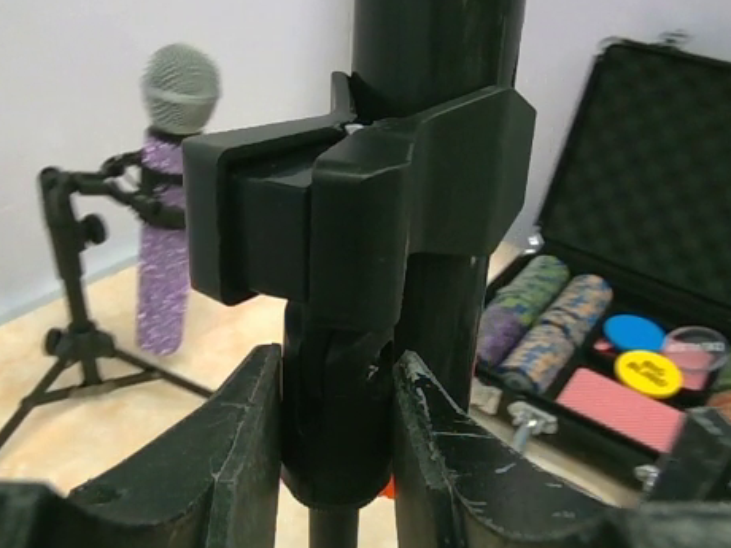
Q1. Is it the point at (509, 86) or the point at (423, 521) that's closer to the camera?
A1. The point at (423, 521).

Q2. I'm trying to tell which is farther from the camera, the point at (628, 65) or the point at (423, 37).
A2. I think the point at (628, 65).

Q3. Depth to the point at (221, 3), please.
A3. I'd say 27.1 inches.

Q4. Can you measure the point at (221, 3) to the point at (560, 510)?
A4. That's roughly 27.9 inches.

Q5. I'd like the distance from the camera to the point at (487, 78).
A5. Roughly 5.3 inches.

